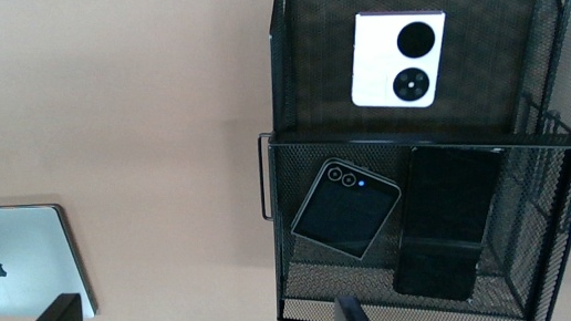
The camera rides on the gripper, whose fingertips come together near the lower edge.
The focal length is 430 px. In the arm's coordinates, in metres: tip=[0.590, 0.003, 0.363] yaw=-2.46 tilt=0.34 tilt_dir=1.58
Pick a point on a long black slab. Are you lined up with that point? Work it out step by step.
Long black slab: at (448, 221)
Spot straight below the gripper: (287, 105)
Gap right in the image: about 0.152 m
Gap up in the image: about -0.083 m
Image right, in the arm's axes = (cos(yaw), sin(yaw)) = (cos(-2.46), sin(-2.46)) = (-0.777, -0.630)
Image up, in the arm's axes = (-sin(yaw), cos(yaw)) = (0.630, -0.777)
Move = gap right * image right + gap up * image up = 0.152 * (-0.777, -0.630) + (-0.083) * (0.630, -0.777) = (-0.170, -0.031) m
New position = tip + move = (0.590, 0.003) + (-0.170, -0.031) = (0.420, -0.028) m
Distance to move = sqrt((-0.170)^2 + (-0.031)^2) = 0.173 m
Lined up (within 0.02 m)? 0.173 >= 0.02, so no
